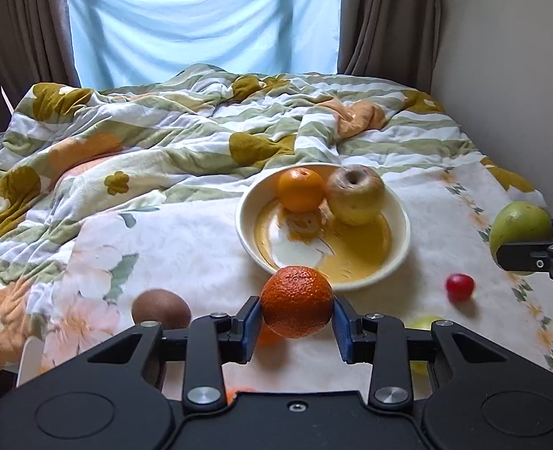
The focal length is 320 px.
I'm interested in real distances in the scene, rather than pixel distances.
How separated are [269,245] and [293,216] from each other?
2.16 inches

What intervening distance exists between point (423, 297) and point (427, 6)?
4.436ft

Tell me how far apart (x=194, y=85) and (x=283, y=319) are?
1168mm

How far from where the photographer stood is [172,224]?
15.45 inches

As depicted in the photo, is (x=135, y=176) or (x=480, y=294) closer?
(x=480, y=294)

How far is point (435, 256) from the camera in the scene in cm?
34.7

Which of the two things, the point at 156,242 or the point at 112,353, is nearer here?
the point at 112,353

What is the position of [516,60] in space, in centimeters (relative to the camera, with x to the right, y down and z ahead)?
(76.8, -54.8, 70.9)

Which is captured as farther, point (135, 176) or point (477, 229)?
point (135, 176)

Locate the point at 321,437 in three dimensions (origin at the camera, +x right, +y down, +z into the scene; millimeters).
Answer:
(8, 39, 49)

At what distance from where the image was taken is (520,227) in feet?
0.547

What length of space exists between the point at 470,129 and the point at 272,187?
1.064 metres

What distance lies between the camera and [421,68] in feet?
4.068

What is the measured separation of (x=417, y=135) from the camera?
0.883 metres

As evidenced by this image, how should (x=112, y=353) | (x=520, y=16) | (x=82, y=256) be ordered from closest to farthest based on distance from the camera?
(x=112, y=353) < (x=82, y=256) < (x=520, y=16)

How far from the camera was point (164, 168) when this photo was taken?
29.25 inches

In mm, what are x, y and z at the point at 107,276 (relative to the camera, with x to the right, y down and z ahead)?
(-200, 59, 334)

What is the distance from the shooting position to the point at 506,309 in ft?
0.943

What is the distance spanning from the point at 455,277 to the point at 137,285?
0.348 m

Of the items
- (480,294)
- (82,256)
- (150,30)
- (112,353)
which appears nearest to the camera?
(112,353)

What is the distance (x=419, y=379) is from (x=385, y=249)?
154 millimetres

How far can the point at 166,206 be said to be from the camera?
0.427m

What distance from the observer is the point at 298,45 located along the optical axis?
1371 millimetres
